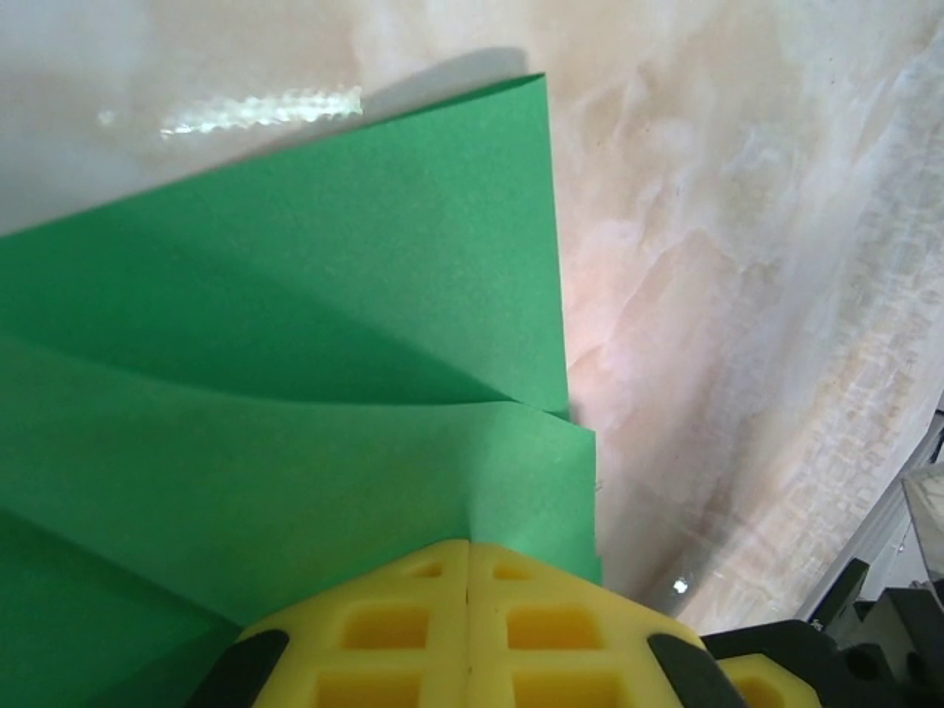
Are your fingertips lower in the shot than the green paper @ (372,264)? yes
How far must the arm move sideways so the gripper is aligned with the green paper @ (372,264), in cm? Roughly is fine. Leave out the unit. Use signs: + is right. -1
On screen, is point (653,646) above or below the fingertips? below
